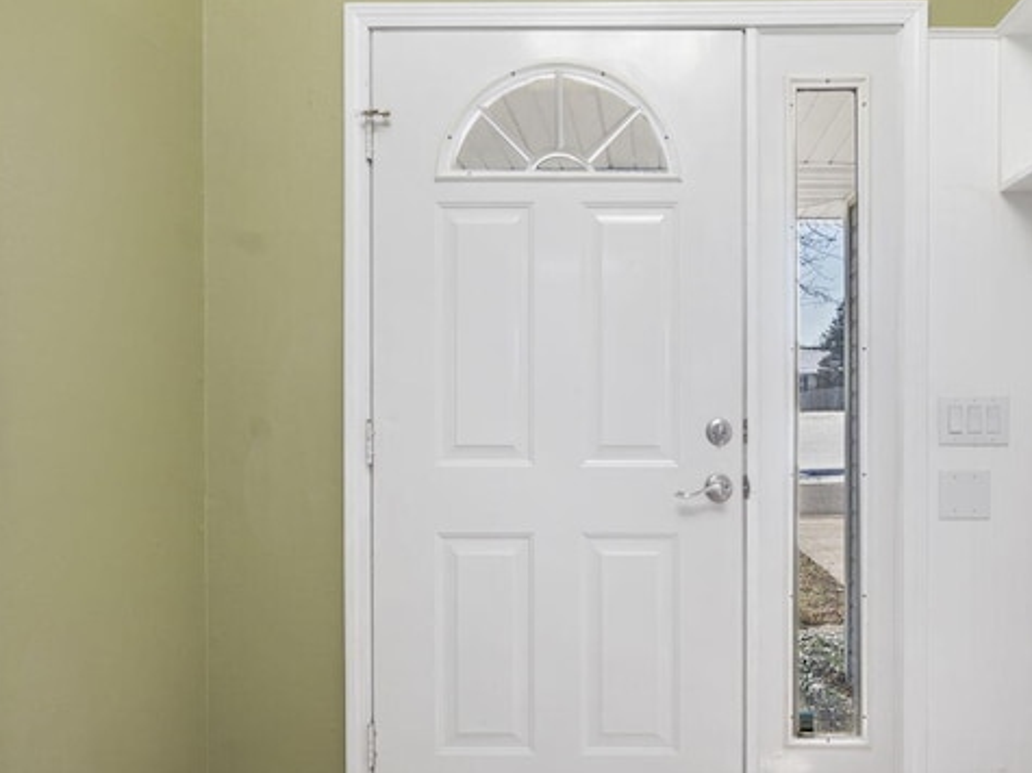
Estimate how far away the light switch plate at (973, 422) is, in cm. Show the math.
Edges: (937, 421), (1010, 421)
Real span ≈ 17.9 cm
Span in pixels = 1010 − 937 = 73 px
Focal length ≈ 1160 px
Distance from the camera = focal length × real span / span in pixels = 1160 × 17.9 / 73 = 284.4 cm
